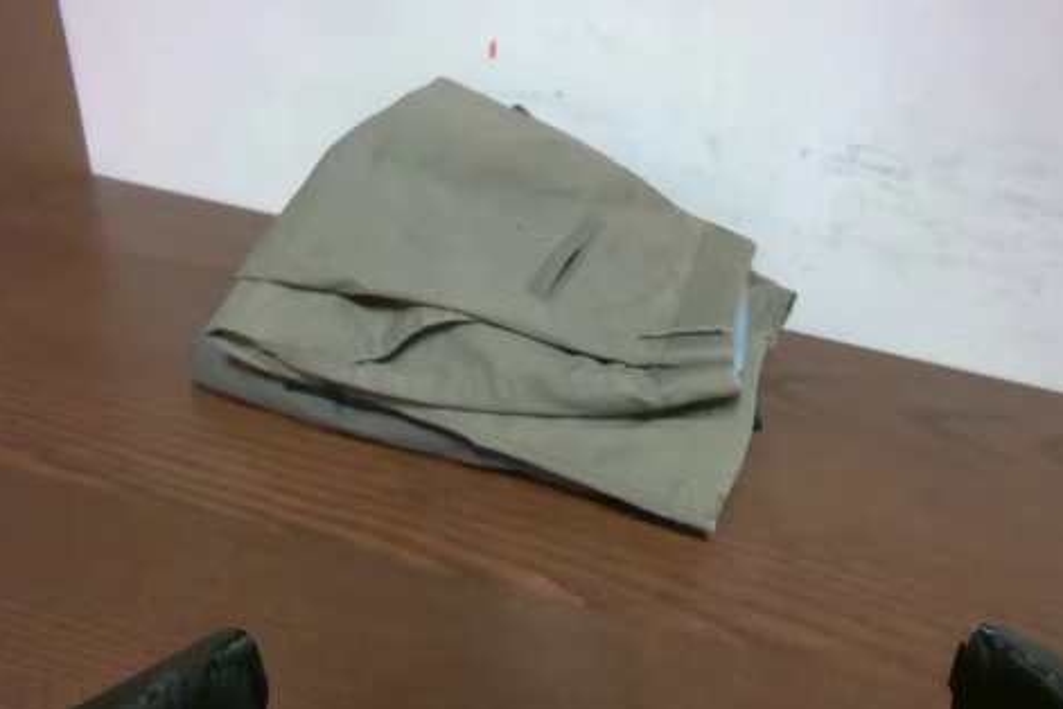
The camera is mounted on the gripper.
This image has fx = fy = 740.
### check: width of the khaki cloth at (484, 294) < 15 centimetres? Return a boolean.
False

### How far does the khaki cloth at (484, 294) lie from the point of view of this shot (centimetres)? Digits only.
37.6

